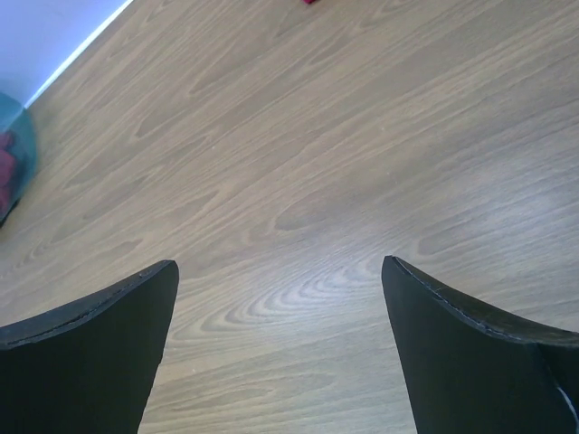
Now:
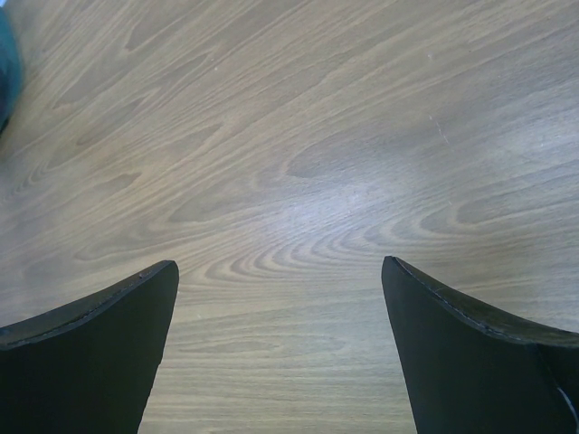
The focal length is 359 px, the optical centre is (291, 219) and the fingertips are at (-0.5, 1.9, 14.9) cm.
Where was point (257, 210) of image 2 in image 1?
[249, 262]
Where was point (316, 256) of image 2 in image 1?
[303, 298]
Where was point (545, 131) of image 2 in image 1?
[473, 177]
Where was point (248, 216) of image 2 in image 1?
[241, 268]
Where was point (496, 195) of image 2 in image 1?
[446, 229]
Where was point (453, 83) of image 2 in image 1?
[402, 147]
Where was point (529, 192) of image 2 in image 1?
[470, 224]
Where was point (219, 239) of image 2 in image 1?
[214, 292]
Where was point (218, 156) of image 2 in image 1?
[214, 218]
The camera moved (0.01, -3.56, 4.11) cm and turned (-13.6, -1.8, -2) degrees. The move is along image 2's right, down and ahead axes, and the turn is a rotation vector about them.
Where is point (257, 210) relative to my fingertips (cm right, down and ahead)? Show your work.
In image 1: (249, 262)
Lens distortion: small
Without the rotation = (249, 262) rotated by (13.6, 1.8, 2) degrees = (260, 175)
Shift in y = 175 - 210 = -35 px
Pixels from centre = 175 - 219 = -44 px
Depth = (focal length * move down - pixels from centre * move ahead) / shift = (359 * (-3.56) - (-44) * 4.11) / (-35) = (-1278.04 - (-180.84)) / (-35) = -1097.2 / (-35) = 31.3 cm
Right of the camera = (x - centre x) * depth / focal length = (257 - 291) * 31.3 / 359 = -3.0 cm
Down from the camera = (y - centre y) * depth / focal length = (210 - 219) * 31.3 / 359 = -0.8 cm
Offset = (right, down, depth) - fingertips = (-3.0, -0.8, 31.3) - (-0.5, 1.9, 14.9) = (-2.5, -2.7, 16.4) cm
Between the fingers? no
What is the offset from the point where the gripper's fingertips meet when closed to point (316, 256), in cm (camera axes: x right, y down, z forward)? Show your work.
In image 1: (303, 298)
Lens distortion: small
Without the rotation = (303, 298) rotated by (13.6, 1.8, 2) degrees = (313, 212)
Shift in y = 212 - 256 = -44 px
Pixels from centre = 212 - 219 = -7 px
Depth = (focal length * move down - pixels from centre * move ahead) / shift = (359 * (-3.56) - (-7) * 4.11) / (-44) = (-1278.04 - (-28.77)) / (-44) = -1249.27 / (-44) = 28.4 cm
Right of the camera = (x - centre x) * depth / focal length = (316 - 291) * 28.4 / 359 = 2.0 cm
Down from the camera = (y - centre y) * depth / focal length = (256 - 219) * 28.4 / 359 = 2.9 cm
Offset = (right, down, depth) - fingertips = (2.0, 2.9, 28.4) - (-0.5, 1.9, 14.9) = (2.5, 1.0, 13.5) cm
Between the fingers? no
